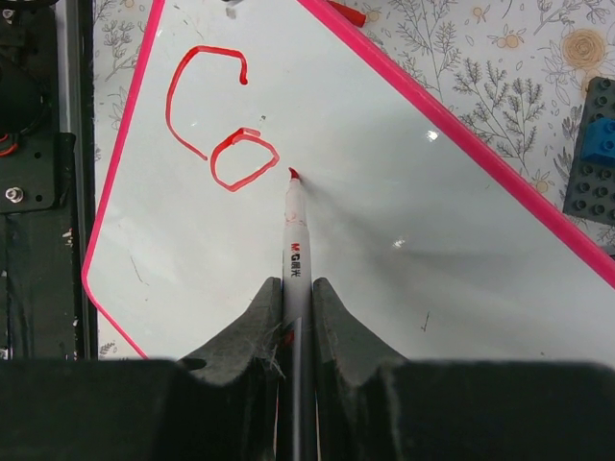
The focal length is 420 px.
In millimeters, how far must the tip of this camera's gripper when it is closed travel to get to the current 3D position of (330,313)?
44

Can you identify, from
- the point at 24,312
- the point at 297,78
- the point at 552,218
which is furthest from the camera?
the point at 24,312

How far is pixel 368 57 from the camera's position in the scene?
147 millimetres

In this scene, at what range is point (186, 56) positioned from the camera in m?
0.186

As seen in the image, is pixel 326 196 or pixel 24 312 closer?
pixel 326 196

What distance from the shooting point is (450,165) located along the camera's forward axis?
0.149 meters

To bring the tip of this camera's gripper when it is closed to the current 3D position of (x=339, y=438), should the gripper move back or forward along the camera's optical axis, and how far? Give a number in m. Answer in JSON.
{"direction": "back", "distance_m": 0.091}

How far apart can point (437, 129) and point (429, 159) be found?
0.012 meters

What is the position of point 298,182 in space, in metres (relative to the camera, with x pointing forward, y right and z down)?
(0.178, -0.004, -0.020)

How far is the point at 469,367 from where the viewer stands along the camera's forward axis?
0.034 metres

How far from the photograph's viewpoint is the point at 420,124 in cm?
14.8

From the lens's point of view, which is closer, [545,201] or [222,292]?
[545,201]

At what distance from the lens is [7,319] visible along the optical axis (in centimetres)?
36.4

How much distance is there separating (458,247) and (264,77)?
10.4cm

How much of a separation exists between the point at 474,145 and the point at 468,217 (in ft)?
0.089

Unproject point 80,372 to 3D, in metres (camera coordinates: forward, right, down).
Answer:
(0.033, -0.019, 0.012)

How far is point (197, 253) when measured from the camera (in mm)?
245

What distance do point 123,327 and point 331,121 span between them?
0.260m

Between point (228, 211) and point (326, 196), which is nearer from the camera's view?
point (326, 196)

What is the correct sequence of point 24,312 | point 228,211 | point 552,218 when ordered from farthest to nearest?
point 24,312, point 228,211, point 552,218

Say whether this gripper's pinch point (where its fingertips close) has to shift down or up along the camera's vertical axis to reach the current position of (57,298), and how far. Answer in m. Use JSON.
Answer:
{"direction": "down", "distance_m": 0.041}

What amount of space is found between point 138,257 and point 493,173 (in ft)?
0.741

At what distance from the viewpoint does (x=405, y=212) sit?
0.167 meters

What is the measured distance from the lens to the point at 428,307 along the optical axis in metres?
0.181

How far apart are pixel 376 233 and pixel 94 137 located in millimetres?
325

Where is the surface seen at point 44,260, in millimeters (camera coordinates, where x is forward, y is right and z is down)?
(372, -240, 28)

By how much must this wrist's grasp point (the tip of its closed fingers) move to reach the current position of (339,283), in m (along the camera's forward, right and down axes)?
(0.052, 0.019, 0.006)
